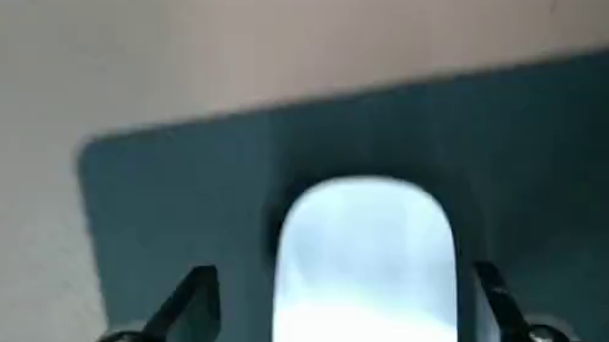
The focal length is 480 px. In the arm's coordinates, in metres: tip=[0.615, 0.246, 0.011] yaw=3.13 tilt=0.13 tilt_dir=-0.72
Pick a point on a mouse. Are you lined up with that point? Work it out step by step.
Mouse: pixel (363, 276)
Where the gripper would land: (348, 272)
Error right in the image ~ 0.007 m
Error up in the image ~ 0.004 m
Image right, in the arm's axes = (cos(yaw), sin(yaw)) = (cos(3.13), sin(3.13)) = (-1.000, 0.012)
Image up, in the arm's axes = (-sin(yaw), cos(yaw)) = (-0.012, -1.000)
Move = error right * image right + error up * image up = 0.007 * (-1.000, 0.012) + 0.004 * (-0.012, -1.000) = (-0.007, -0.004) m
New position = tip + move = (0.615, 0.246) + (-0.007, -0.004) = (0.608, 0.242) m
Distance to move = sqrt((-0.007)**2 + (-0.004)**2) = 0.008 m
Lined up (within 0.02 m)? 0.008 < 0.02, so yes
